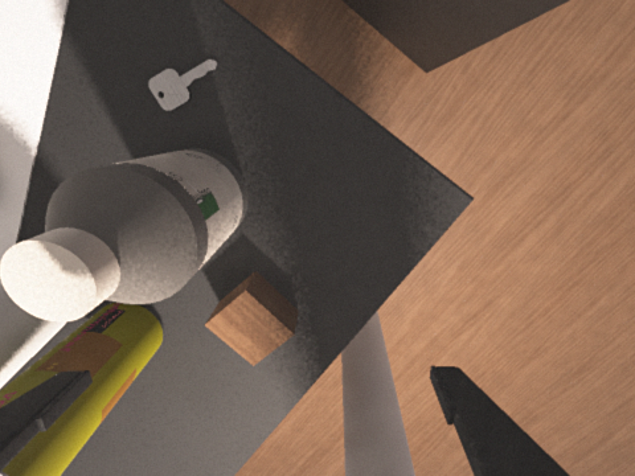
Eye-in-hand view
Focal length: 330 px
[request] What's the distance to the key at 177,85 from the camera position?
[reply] 213 mm
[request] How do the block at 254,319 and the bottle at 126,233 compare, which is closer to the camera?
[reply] the bottle
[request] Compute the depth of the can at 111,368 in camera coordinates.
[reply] 219 mm
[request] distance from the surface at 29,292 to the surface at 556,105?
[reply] 1071 mm
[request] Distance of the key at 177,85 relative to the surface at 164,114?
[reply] 22 mm
